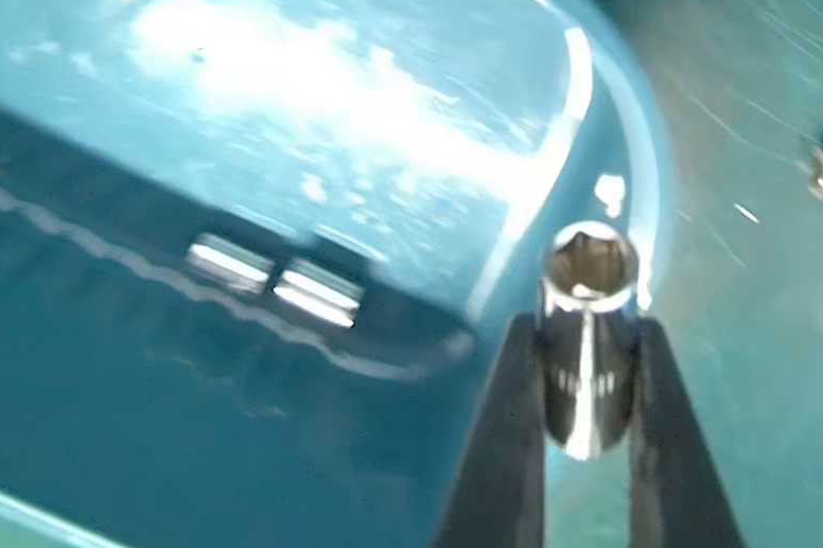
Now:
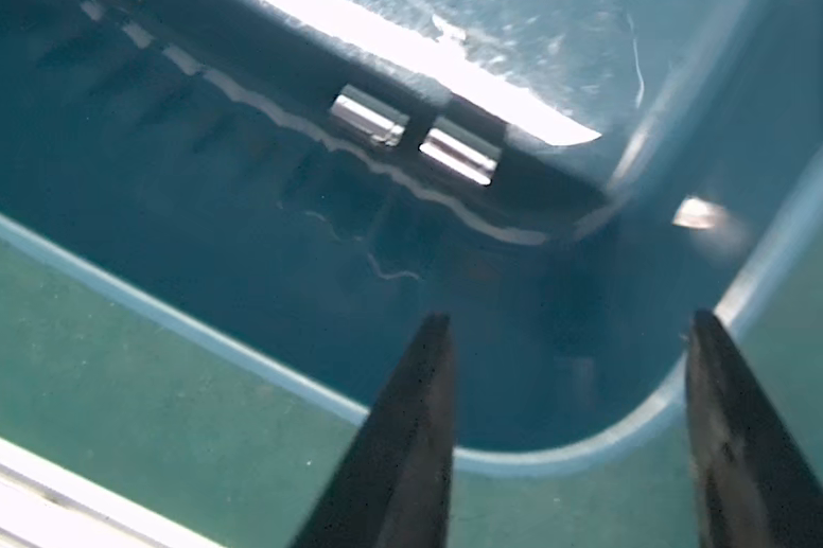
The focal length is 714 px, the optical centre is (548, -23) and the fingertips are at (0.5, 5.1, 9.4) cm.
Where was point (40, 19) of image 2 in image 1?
out of view
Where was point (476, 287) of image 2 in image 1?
[343, 427]
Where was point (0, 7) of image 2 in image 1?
out of view
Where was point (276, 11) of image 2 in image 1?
[137, 165]
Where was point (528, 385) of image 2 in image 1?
[378, 533]
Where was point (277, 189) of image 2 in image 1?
[144, 337]
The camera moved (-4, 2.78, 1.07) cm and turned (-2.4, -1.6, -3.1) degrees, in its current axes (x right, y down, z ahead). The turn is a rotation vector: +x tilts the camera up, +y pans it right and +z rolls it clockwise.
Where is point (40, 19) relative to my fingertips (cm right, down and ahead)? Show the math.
Match in image 1: out of view, so can't triangulate
Depth by eye ≈ 20.2 cm
Right of the camera = (x - centre x) · depth / focal length = (40 - 548) · 20.2 / 714 = -14.4 cm
Down from the camera = (y - centre y) · depth / focal length = (19 - (-23)) · 20.2 / 714 = 1.2 cm
Offset = (right, down, depth) - fingertips = (-14.4, 1.2, 20.2) - (0.5, 5.1, 9.4) = (-14.9, -3.9, 10.8) cm
Between the fingers? no
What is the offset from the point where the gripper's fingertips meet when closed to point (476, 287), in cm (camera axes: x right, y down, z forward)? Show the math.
Match in image 1: (343, 427)
Lens distortion: small
With the camera's turn undone = (343, 427) rotated by (2.4, 1.6, 3.1) degrees = (347, 372)
Disparity in x = 347 - 476 = -129 px
Pixels from centre = 347 - 548 = -201 px
Depth = (focal length · move right - pixels from centre · move ahead) / disparity = (714 · (-4) - (-201) · 1.07) / (-129) = (-2856 - (-215.07)) / (-129) = -2640.93 / (-129) = 20.5 cm
Right of the camera ≈ -2.1 cm
Down from the camera ≈ 8.3 cm
Offset = (right, down, depth) - fingertips = (-2.1, 8.3, 20.5) - (0.5, 5.1, 9.4) = (-2.6, 3.2, 11.1) cm
Between the fingers? no
